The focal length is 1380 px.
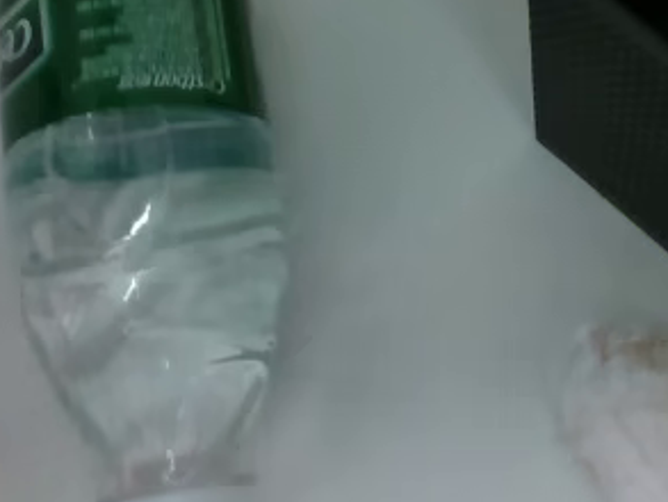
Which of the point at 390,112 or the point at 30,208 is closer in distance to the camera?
the point at 30,208

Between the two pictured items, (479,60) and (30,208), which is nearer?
(30,208)

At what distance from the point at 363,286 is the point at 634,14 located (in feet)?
0.41

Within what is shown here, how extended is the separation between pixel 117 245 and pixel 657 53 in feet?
0.41

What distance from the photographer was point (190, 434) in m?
0.30

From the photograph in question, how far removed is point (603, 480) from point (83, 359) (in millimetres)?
119

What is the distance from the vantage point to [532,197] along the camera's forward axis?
0.34 m

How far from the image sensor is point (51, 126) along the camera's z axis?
30.3 centimetres

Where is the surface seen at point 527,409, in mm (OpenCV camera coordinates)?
(45, 37, 324)

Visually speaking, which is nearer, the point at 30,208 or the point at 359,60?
the point at 30,208

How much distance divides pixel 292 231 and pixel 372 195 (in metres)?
0.02

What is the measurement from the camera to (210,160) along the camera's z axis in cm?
30.4

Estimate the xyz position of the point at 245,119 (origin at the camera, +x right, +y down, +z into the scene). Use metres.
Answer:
(-0.020, -0.029, 0.312)

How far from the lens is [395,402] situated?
1.081 ft

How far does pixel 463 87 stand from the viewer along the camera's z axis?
349 mm

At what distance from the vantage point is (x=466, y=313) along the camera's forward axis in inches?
13.09

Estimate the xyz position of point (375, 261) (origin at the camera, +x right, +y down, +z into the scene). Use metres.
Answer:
(0.010, 0.003, 0.340)

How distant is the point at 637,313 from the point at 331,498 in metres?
0.08

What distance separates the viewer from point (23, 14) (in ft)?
1.03

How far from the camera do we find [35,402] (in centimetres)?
34.4

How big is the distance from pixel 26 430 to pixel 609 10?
182 millimetres
